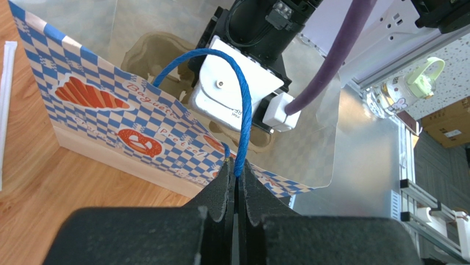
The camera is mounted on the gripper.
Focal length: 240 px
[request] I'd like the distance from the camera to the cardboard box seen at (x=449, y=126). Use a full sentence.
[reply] The cardboard box seen at (x=449, y=126) is at a depth of 260.4 cm.
